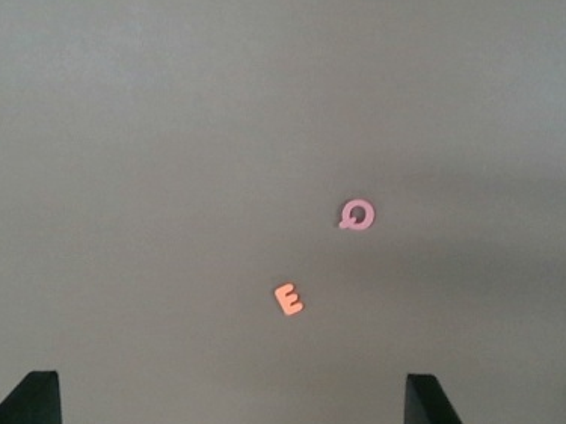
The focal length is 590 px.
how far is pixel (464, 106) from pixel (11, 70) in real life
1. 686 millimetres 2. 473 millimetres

2. 473 millimetres

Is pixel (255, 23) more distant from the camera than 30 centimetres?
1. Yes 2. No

1. Yes

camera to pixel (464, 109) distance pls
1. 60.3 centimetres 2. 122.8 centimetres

1. 60.3 centimetres

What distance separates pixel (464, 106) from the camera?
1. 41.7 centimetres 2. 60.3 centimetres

2. 60.3 centimetres

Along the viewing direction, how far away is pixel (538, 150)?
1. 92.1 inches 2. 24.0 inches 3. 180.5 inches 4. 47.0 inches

2. 24.0 inches

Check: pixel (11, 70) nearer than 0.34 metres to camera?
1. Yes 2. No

2. No

